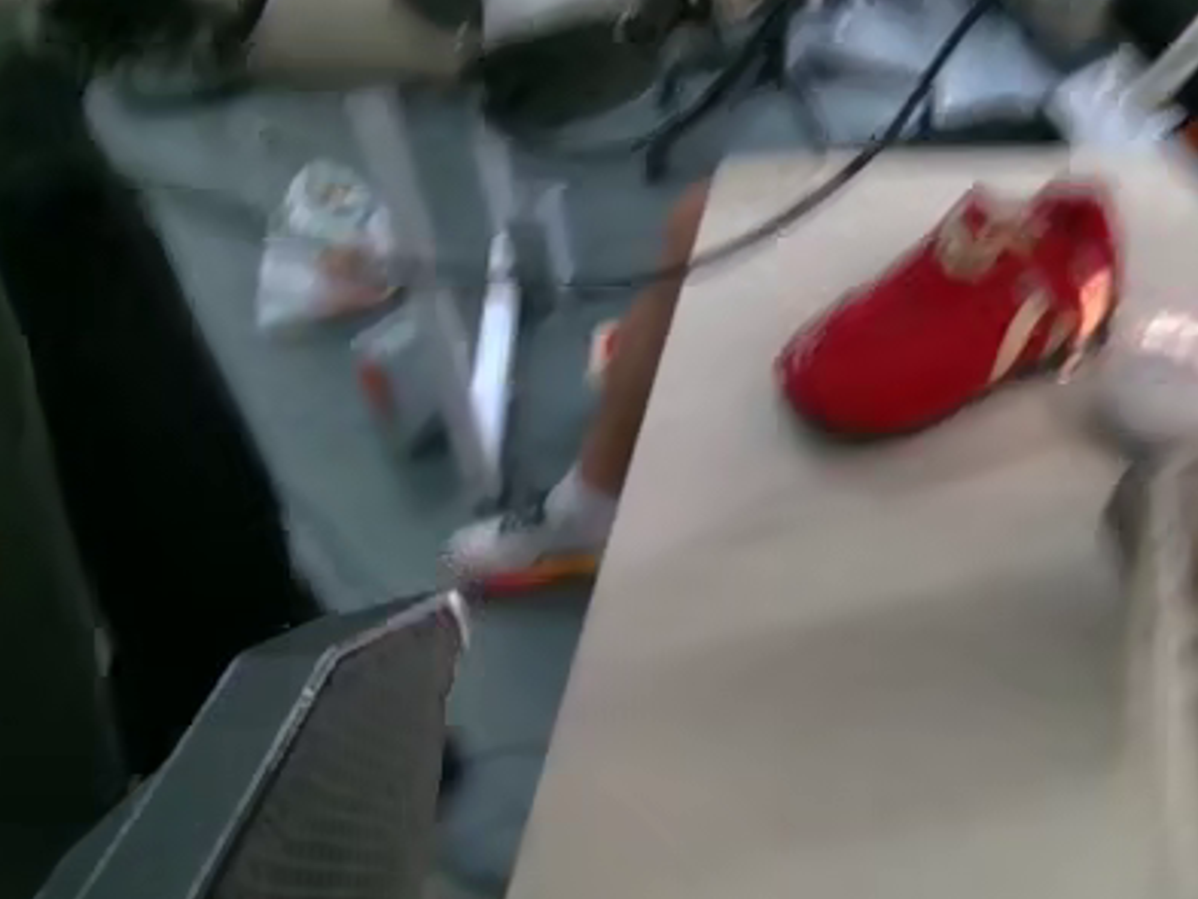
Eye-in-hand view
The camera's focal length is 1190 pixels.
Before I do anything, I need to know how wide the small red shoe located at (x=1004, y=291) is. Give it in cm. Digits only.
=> 6.7
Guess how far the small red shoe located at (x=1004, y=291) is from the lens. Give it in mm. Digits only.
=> 464
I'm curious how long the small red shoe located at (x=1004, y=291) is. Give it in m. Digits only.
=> 0.149
